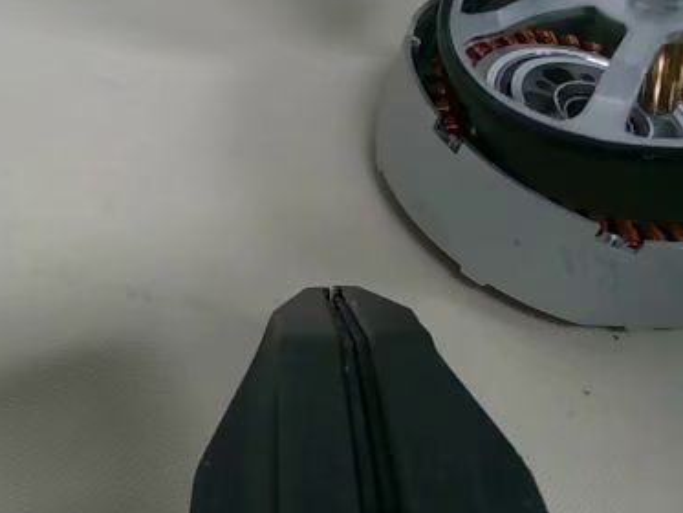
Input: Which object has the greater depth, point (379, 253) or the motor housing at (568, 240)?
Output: point (379, 253)
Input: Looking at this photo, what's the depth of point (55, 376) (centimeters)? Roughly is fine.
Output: 11cm
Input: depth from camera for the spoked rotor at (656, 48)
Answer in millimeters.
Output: 122mm
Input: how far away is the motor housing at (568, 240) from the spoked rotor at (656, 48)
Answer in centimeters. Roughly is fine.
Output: 3cm
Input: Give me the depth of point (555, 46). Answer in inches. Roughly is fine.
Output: 6in
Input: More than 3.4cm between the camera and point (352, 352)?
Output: yes
